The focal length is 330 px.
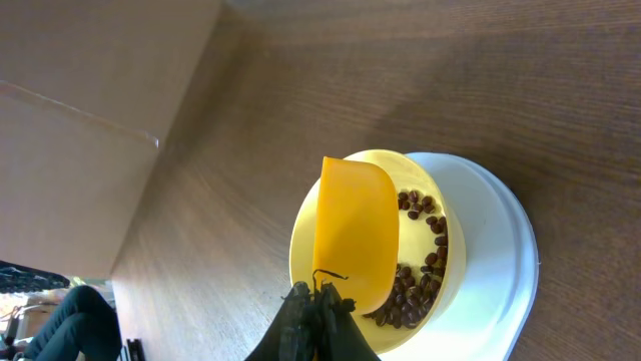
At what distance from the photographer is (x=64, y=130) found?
0.747 metres

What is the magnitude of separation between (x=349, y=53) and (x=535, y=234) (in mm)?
291

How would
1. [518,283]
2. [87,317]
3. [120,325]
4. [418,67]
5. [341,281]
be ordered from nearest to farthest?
[341,281]
[518,283]
[418,67]
[120,325]
[87,317]

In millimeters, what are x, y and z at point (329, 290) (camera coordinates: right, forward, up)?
(3, 85, -29)

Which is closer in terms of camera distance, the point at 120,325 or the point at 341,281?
the point at 341,281

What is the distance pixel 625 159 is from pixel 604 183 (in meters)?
0.016

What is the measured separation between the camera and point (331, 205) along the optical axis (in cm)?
12.8

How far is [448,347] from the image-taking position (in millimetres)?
188

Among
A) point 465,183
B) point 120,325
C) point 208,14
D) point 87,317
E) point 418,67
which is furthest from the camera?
point 87,317

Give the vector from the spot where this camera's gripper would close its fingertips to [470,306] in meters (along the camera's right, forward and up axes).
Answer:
(0.087, 0.089, -0.037)

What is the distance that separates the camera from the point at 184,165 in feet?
2.306

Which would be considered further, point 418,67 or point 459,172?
point 418,67

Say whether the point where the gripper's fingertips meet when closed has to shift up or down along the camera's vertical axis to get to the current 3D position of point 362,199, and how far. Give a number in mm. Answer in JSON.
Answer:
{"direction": "up", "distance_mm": 27}

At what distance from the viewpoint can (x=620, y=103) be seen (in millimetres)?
192

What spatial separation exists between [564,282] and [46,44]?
0.946 metres

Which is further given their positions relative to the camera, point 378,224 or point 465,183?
point 465,183

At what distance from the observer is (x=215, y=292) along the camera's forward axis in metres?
0.457

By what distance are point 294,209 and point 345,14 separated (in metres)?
0.267

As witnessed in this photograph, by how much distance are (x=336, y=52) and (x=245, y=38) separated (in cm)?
32.4

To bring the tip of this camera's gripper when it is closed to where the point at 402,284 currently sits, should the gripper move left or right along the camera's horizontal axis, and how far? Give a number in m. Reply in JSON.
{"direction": "right", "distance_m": 0.054}

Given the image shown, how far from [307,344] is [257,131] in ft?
1.509

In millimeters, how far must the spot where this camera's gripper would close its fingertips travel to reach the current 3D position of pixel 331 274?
23

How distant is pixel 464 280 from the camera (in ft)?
0.608

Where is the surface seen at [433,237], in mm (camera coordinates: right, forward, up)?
(72, 204, -36)

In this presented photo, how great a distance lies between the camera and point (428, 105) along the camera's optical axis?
0.956 ft

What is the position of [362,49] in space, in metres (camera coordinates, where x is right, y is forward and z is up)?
(0.052, 0.384, 0.154)

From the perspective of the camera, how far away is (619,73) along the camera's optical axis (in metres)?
0.197
